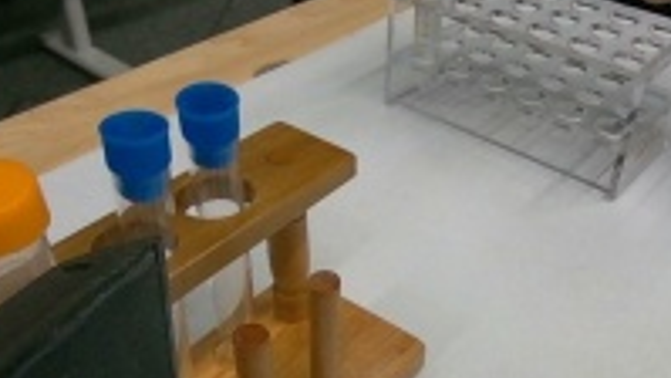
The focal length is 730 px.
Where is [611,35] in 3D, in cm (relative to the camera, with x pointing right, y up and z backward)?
(14.8, 8.2, -38.0)

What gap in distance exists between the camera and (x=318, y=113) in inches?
17.53

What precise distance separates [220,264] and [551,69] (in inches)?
8.81

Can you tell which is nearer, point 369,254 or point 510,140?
point 369,254

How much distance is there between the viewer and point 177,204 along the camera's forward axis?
0.228 meters

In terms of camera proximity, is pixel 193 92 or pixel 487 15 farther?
pixel 487 15

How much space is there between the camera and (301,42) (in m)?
0.572

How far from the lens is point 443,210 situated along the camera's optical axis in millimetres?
365

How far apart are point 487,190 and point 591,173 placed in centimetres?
5.8

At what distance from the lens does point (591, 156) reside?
37.1 cm

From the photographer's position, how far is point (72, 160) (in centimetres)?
44.1

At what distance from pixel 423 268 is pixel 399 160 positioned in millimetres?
89

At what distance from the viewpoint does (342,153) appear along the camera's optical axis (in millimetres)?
249

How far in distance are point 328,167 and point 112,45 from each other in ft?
6.058

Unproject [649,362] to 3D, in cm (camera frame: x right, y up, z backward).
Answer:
(12.7, -7.0, -27.7)

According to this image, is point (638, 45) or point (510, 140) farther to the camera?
point (510, 140)

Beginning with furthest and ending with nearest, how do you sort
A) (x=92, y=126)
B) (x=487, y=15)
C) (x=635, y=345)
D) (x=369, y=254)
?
(x=92, y=126)
(x=487, y=15)
(x=369, y=254)
(x=635, y=345)

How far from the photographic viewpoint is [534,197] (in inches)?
14.67

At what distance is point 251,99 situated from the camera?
1.502ft

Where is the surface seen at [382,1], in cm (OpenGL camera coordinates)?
(4.3, 15.9, -64.2)

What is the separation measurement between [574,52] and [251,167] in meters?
0.192

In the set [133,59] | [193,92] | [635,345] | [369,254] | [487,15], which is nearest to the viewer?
[193,92]
